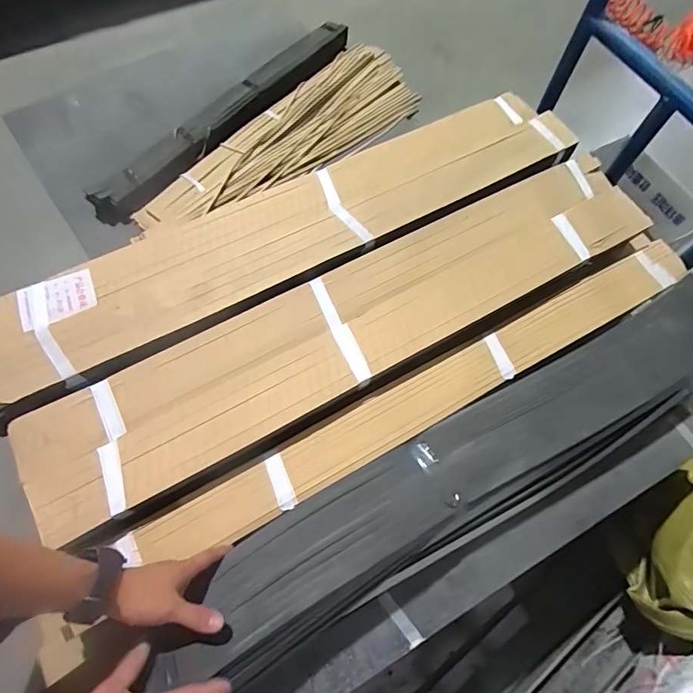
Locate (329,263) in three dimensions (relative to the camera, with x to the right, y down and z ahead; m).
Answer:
(-0.026, -0.128, 0.678)

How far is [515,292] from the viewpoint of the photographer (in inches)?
25.95

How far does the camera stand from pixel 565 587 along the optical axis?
0.905 meters

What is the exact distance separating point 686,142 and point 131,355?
1.285 meters

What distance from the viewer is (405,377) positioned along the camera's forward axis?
0.638 meters

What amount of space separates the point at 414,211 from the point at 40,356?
1.931 feet

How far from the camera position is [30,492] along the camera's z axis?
1.715ft

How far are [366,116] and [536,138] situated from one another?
31.04 inches

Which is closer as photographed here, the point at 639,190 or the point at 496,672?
the point at 496,672

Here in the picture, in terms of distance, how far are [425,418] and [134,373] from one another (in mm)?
408

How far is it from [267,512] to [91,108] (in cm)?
146.3

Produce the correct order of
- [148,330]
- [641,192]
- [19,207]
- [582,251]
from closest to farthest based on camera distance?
[148,330] → [582,251] → [641,192] → [19,207]

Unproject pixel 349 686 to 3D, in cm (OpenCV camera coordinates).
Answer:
(0.4, 42.4, 54.3)

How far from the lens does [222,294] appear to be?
2.107 ft

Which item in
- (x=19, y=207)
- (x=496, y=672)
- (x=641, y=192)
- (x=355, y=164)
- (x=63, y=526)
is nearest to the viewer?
(x=63, y=526)

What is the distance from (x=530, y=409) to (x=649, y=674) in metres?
0.580

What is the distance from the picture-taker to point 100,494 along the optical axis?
52.4 centimetres

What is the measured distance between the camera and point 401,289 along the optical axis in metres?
0.667

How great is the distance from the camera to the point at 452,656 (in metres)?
0.874

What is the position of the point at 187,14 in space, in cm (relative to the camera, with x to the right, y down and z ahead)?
(-55.4, -116.1, 153.9)

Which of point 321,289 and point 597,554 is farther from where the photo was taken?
point 597,554

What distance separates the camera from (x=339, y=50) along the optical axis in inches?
57.71
